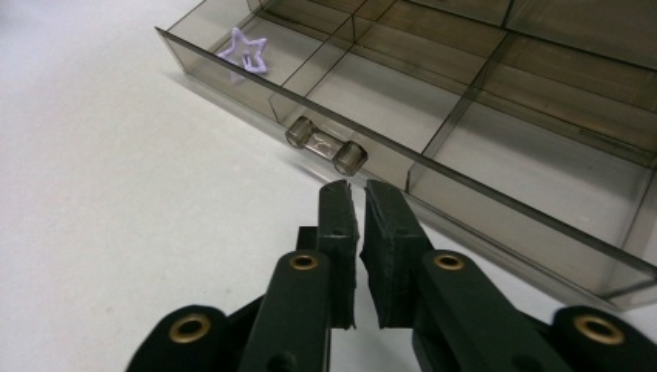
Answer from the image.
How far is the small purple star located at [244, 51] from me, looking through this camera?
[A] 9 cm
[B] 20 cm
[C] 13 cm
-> B
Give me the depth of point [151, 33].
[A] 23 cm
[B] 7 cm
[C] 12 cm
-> A
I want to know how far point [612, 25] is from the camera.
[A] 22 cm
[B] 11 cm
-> B
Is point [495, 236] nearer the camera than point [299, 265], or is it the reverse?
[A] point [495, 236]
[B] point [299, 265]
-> B
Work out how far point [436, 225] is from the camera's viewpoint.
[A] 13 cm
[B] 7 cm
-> A
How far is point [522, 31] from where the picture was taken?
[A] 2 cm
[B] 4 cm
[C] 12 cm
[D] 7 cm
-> C
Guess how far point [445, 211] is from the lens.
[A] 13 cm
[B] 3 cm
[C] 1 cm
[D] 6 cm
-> A
